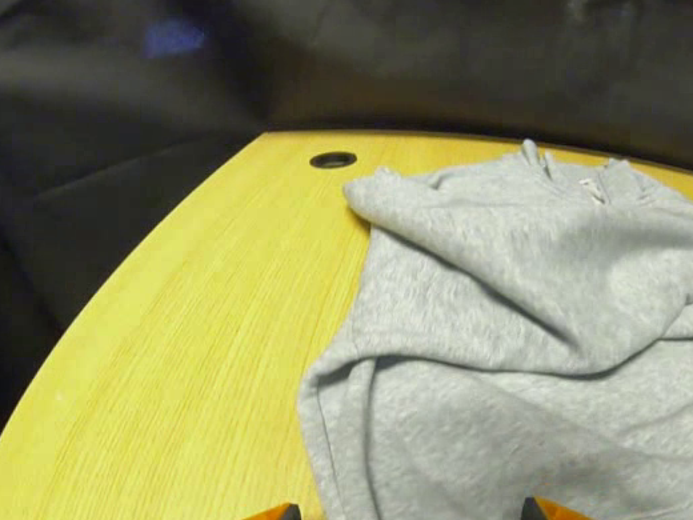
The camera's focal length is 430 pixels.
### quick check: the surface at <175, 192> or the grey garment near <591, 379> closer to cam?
The grey garment near <591, 379>.

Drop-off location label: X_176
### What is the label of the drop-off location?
X_176

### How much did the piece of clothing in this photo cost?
The photo doesn't show its price, so I can't tell.

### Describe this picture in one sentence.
A grey garment lies loosely folded on a yellowish wooden table with a dark backdrop behind it, and two orange-tipped gripper fingers show at the bottom edge.

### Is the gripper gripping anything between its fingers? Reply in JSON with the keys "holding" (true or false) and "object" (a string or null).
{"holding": false, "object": null}

